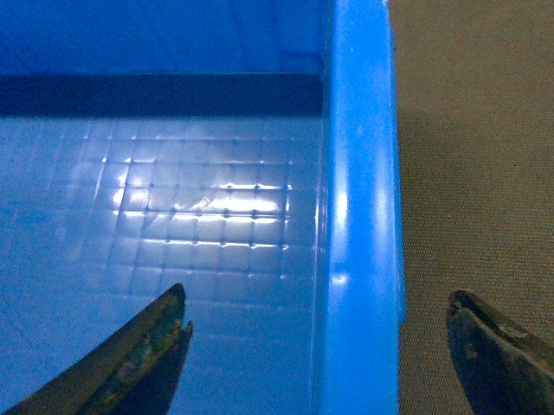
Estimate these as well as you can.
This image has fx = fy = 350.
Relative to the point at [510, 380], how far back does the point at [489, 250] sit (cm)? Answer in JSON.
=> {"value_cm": 16.1}
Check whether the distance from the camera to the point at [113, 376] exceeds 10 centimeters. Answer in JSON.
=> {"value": false}
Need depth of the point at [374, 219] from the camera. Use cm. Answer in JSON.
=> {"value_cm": 7.8}
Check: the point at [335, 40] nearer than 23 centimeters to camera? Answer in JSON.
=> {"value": true}
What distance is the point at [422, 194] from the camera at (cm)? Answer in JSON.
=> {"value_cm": 25.4}
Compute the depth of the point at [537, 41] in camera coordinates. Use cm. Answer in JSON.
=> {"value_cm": 29.7}
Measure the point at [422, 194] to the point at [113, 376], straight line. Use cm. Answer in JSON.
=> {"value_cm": 23.5}
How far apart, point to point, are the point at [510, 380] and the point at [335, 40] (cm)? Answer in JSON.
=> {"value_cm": 9.6}
